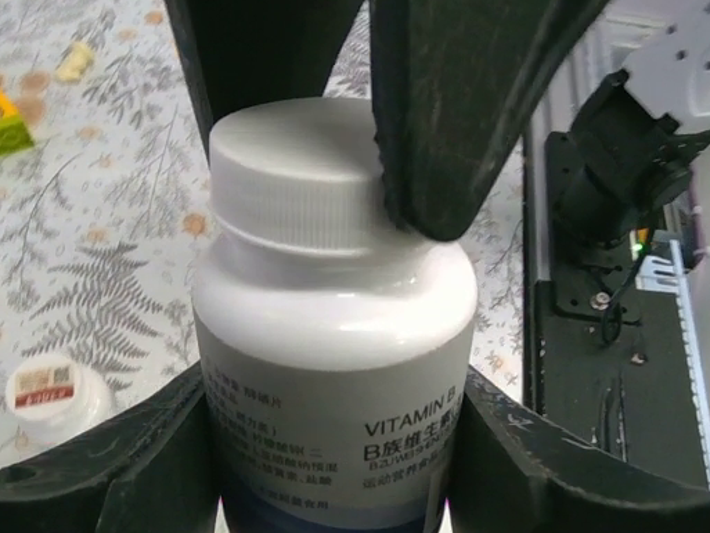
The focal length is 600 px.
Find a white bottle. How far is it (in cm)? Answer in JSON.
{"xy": [334, 299], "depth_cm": 8.5}
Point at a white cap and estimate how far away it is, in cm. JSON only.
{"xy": [298, 193], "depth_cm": 7.8}
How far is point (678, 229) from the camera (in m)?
0.53
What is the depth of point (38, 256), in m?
0.48
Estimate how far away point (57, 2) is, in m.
0.63
